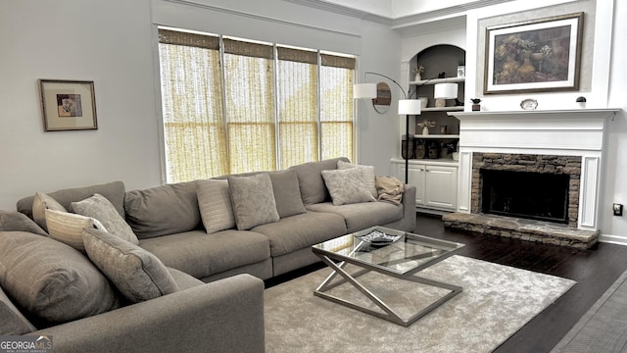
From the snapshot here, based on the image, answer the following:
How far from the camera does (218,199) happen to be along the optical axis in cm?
375

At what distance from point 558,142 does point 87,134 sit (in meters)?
4.93

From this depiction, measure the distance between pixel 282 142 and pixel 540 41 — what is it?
329 centimetres

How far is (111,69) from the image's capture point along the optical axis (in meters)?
3.70

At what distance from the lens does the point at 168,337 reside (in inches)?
66.5

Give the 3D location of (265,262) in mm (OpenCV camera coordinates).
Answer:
(-408, 721, 3574)

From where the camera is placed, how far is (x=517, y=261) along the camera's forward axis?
4172mm

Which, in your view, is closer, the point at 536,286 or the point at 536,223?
the point at 536,286

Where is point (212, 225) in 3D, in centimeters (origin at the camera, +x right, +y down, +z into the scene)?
(-86, 41, 362)

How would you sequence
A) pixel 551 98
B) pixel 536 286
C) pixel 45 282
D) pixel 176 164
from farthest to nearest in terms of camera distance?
pixel 551 98
pixel 176 164
pixel 536 286
pixel 45 282

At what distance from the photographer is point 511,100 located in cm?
532

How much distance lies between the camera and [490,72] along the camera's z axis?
215 inches

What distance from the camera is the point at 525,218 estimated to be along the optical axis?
543 centimetres

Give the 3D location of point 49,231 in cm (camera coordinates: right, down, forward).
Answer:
(-142, 30, 228)

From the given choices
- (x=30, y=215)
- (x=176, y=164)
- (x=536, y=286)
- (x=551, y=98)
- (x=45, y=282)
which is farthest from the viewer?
(x=551, y=98)

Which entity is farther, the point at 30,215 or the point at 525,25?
the point at 525,25

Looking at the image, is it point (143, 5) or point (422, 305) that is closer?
point (422, 305)

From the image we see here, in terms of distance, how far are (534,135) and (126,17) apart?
459cm

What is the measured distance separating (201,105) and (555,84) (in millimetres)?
4031

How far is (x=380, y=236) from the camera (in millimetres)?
3578

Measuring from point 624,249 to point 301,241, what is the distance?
11.5ft

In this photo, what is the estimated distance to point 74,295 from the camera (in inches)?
62.2

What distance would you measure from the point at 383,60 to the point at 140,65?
3688 mm
